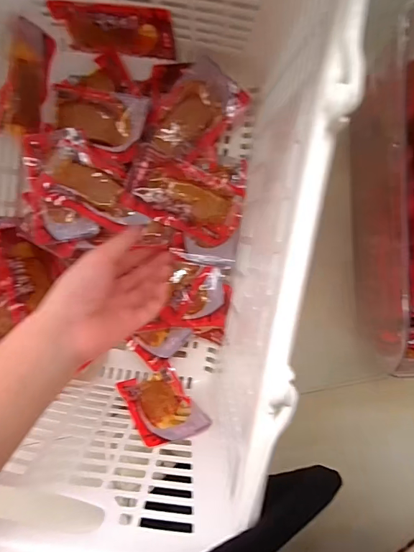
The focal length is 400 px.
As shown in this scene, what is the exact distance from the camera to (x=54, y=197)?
394mm

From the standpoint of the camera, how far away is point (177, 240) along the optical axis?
427 millimetres

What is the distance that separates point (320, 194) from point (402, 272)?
211 mm

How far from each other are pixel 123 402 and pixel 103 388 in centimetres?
3.2

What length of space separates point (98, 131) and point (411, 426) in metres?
0.47

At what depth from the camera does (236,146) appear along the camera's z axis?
42.8 centimetres

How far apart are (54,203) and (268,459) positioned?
1.000 ft

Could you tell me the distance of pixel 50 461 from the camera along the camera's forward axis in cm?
32.3

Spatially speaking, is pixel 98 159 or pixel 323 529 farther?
pixel 323 529

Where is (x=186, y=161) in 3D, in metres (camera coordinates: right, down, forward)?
(-0.021, -0.115, 0.407)

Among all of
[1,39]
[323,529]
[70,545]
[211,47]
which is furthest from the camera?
[323,529]

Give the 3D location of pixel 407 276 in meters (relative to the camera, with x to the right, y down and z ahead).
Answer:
(0.188, 0.000, 0.386)

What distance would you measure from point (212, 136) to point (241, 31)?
94mm

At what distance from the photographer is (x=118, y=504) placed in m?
0.29

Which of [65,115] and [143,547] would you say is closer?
[143,547]

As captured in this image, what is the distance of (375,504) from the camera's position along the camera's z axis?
0.47 m

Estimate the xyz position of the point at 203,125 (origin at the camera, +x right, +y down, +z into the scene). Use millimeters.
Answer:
(-4, -152, 411)

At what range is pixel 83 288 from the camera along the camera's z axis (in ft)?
0.98

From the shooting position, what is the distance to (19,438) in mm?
264

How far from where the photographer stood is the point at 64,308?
0.952 ft

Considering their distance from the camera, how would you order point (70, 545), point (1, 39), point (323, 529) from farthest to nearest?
point (323, 529) > point (1, 39) > point (70, 545)

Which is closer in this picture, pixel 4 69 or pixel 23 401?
pixel 23 401

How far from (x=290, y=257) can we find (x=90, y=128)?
285 mm
